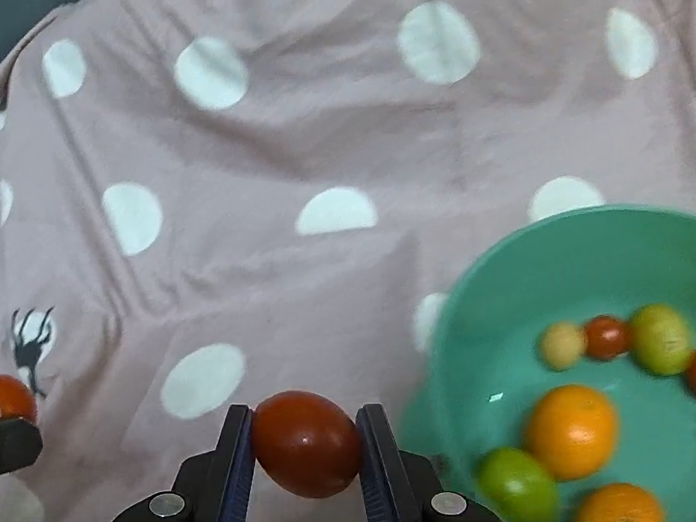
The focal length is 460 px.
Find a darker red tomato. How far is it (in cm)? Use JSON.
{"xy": [305, 442], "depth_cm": 10.8}
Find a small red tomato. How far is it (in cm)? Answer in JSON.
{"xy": [608, 338], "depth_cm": 21.9}
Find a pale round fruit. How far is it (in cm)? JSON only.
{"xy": [562, 345], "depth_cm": 22.7}
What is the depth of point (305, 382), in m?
0.297
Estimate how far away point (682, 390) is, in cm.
19.0
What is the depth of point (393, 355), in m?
0.264
